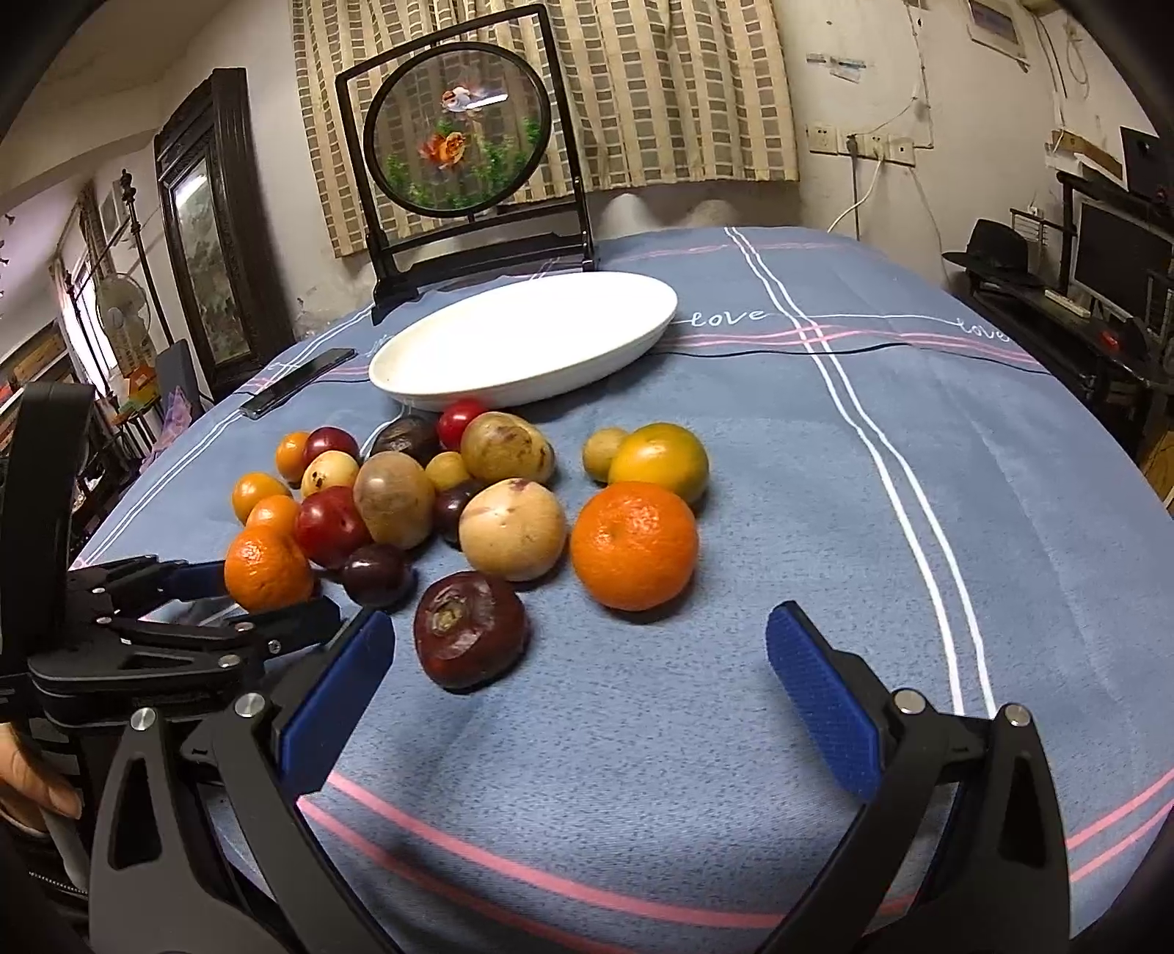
To be centred horizontally in the shot, must the dark brown fruit at <409, 435> move to the right or to the left? right
camera-relative depth of the large orange at <633, 538> versus the white oval plate at <519, 343>: farther or closer? closer
Relative to the photo, should the large orange at <633, 538> be pushed down or up so it arrives at the white oval plate at <519, 343>? up
